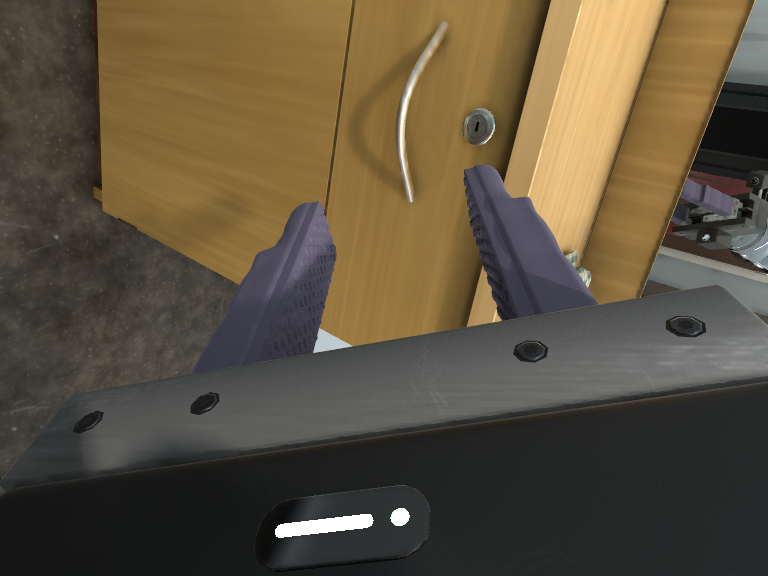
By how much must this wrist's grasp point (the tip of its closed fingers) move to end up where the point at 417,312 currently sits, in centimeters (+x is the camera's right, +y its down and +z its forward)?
(2.2, 4.8, 19.7)

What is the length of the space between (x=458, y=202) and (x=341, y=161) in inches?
4.55

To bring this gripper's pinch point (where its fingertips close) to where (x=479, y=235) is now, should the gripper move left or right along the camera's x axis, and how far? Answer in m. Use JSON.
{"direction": "right", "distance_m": 0.024}

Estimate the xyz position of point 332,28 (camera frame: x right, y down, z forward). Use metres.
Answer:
(-0.041, -0.207, 0.382)

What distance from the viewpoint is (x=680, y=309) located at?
0.07 meters

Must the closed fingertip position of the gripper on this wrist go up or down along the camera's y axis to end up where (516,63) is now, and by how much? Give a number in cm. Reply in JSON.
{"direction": "up", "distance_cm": 11.3}

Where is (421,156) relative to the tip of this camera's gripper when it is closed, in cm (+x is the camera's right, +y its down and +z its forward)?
(2.3, -6.9, 17.0)

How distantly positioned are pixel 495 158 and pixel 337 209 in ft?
0.49

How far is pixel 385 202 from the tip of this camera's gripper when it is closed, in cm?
20.1

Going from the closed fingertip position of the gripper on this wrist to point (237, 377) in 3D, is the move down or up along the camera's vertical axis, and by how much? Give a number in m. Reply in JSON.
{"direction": "down", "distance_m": 0.043}

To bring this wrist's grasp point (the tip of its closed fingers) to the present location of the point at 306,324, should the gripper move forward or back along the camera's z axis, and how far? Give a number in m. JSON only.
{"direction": "back", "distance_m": 0.047}

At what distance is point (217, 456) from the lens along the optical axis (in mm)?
66

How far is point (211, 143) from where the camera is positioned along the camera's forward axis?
503mm

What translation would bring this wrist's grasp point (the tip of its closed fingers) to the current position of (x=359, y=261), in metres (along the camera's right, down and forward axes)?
(-0.026, 0.006, 0.224)

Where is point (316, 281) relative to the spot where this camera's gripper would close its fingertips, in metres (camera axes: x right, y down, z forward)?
(-0.027, 0.026, -0.029)

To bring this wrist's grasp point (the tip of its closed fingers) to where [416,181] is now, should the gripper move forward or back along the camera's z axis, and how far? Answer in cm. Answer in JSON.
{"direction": "forward", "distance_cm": 17.6}

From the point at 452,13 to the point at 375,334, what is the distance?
0.25 metres

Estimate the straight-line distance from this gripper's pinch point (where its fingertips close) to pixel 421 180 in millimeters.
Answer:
182

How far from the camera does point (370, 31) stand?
361mm

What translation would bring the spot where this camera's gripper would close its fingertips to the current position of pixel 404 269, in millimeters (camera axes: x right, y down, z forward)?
(11, 14, 197)
